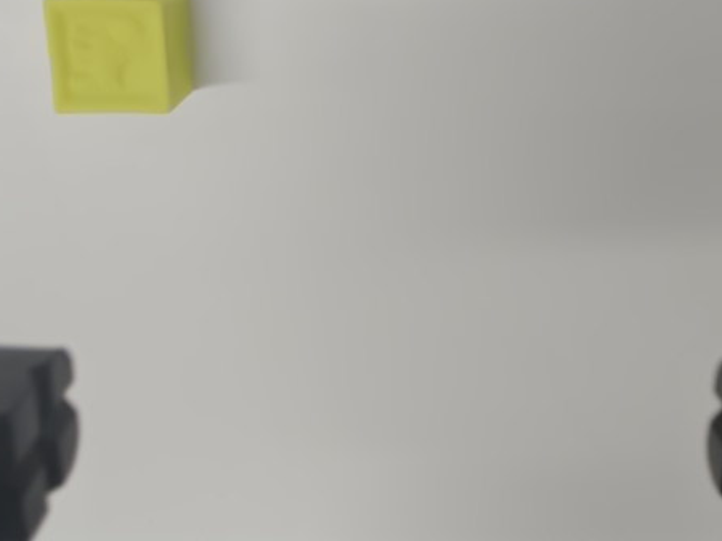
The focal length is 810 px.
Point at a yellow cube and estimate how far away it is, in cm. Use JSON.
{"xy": [119, 42], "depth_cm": 38.3}
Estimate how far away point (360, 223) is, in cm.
46.2
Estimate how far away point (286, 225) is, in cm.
46.1
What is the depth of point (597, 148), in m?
0.452
